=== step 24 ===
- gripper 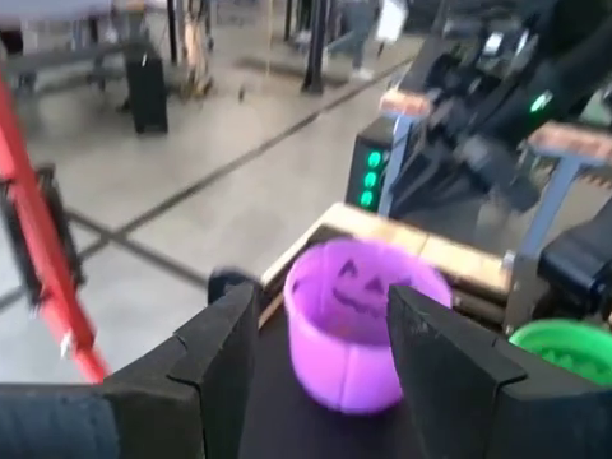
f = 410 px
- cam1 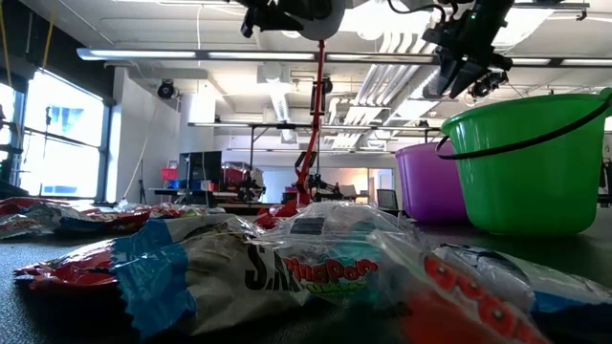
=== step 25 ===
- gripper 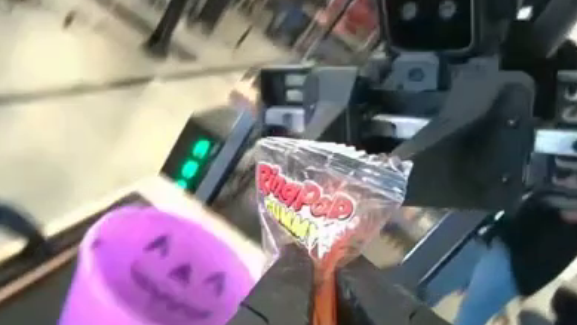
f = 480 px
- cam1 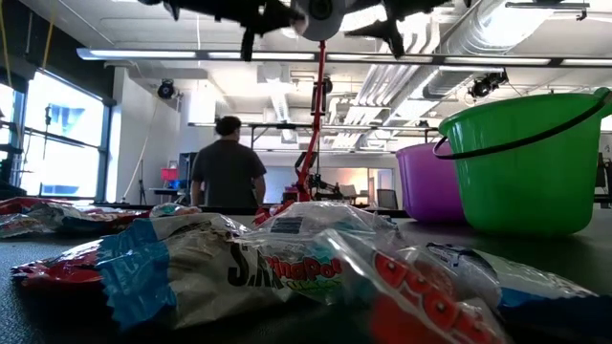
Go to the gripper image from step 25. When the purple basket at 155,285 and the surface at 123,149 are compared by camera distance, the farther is the surface at 123,149.
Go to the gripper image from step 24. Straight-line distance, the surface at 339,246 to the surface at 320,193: 2.2 m.
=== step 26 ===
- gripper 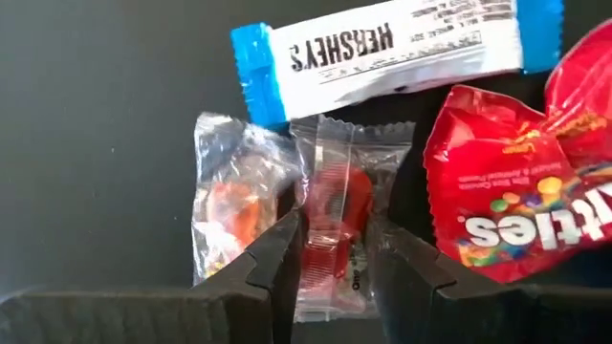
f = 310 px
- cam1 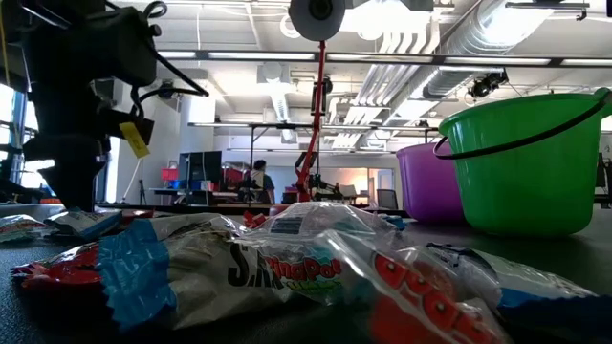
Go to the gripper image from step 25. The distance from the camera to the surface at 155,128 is 3.2 m.
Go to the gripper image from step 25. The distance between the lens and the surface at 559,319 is 2.3 m.
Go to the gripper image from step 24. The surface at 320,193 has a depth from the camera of 2.7 m.
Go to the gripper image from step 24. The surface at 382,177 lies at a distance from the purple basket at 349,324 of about 1.4 m.
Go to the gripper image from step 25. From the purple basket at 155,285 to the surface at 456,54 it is 0.4 m.
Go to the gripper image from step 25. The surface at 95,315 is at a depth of 0.4 m.
